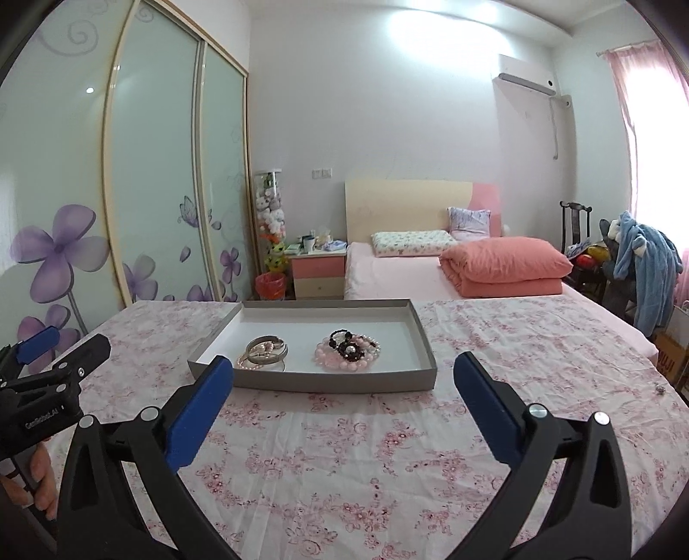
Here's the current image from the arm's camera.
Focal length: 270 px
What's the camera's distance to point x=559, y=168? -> 2.08 metres.
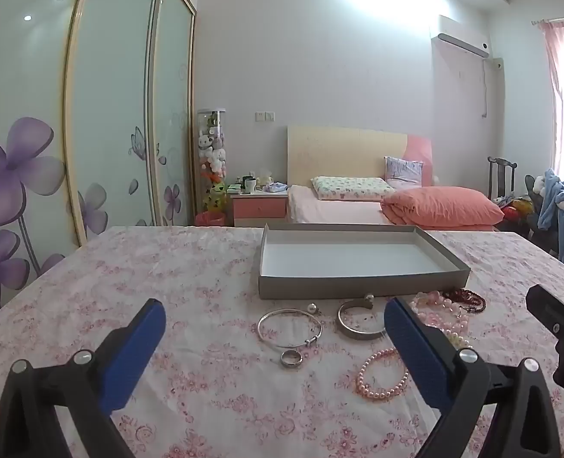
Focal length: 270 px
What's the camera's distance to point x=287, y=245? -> 0.51 metres.
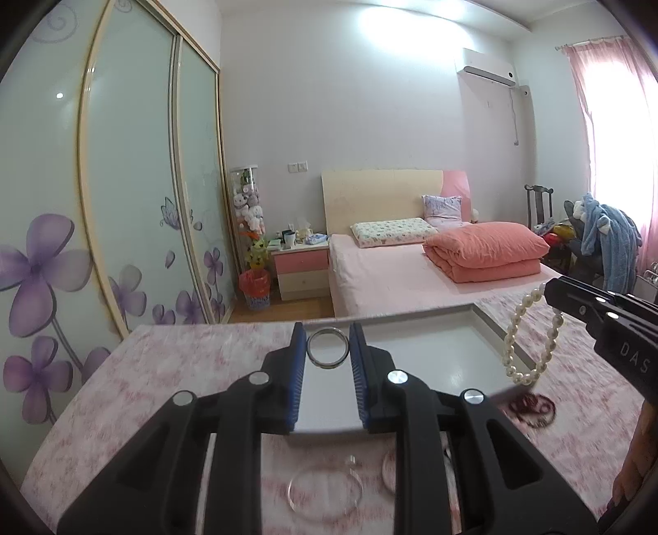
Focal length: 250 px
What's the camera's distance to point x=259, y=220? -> 2.12 metres.
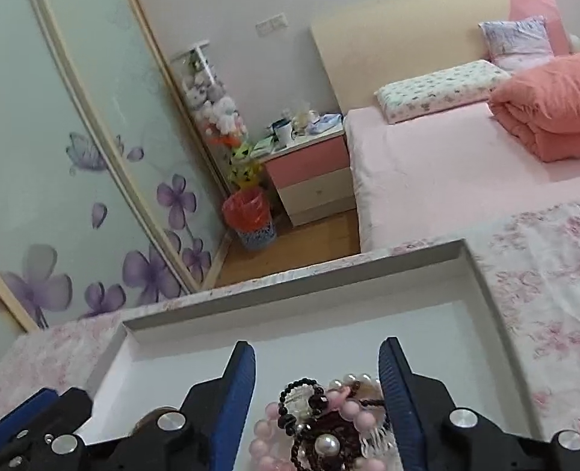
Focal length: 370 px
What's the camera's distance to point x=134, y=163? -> 1.62 metres.
